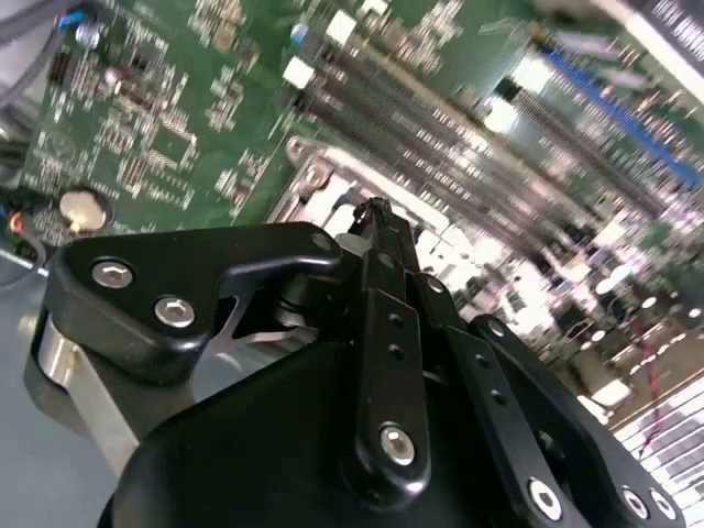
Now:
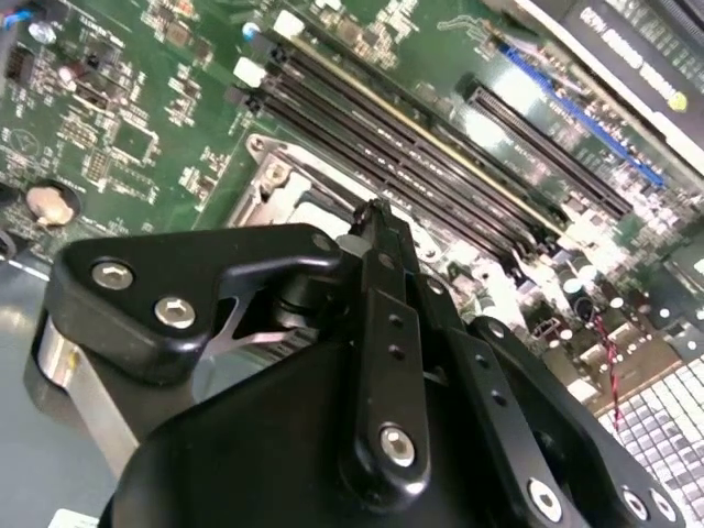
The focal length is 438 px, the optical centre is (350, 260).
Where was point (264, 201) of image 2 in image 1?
[302, 204]
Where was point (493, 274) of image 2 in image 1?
[525, 276]
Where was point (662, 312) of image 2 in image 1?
[692, 313]
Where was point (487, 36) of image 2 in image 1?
[529, 39]
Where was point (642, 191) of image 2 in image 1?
[675, 191]
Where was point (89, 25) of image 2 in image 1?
[136, 28]
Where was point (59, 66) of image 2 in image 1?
[103, 69]
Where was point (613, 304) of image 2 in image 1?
[645, 304]
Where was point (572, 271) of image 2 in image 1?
[603, 272]
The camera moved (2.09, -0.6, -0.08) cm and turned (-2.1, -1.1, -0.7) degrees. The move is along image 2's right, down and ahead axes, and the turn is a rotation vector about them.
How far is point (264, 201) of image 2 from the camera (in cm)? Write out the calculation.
Same point in image 1: (302, 204)
Lens distortion: small
Without the rotation = (302, 204) rotated by (2.1, 1.1, 0.7) degrees = (311, 187)
Disparity in x = 311 - 264 = 47 px
Pixels from centre = 311 - 350 = -39 px
Depth = (focal length * move right - pixels from centre * move ahead) / disparity = (438 * 2.09 - (-39) * (-0.08)) / 47 = (915.42 - 3.12) / 47 = 912.3 / 47 = 19.4 cm
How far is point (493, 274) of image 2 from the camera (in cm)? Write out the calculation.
Same point in image 1: (525, 276)
Lens distortion: small
Without the rotation = (525, 276) rotated by (2.1, 1.1, 0.7) degrees = (535, 262)
Disparity in x = 535 - 493 = 42 px
Pixels from centre = 535 - 350 = 185 px
Depth = (focal length * move right - pixels from centre * move ahead) / disparity = (438 * 2.09 - 185 * (-0.08)) / 42 = (915.42 - (-14.8)) / 42 = 930.22 / 42 = 22.1 cm
